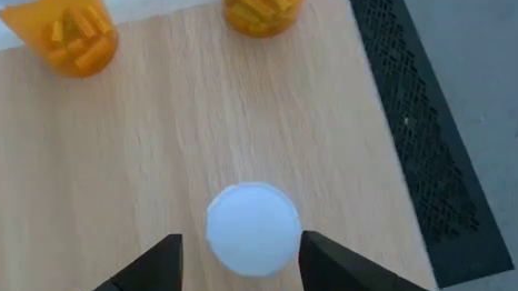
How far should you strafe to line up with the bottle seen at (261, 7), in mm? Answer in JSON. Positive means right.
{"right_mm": 13}
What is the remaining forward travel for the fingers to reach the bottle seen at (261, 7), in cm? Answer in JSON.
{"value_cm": 8.3}
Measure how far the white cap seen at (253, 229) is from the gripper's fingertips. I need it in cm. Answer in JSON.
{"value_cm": 1.4}
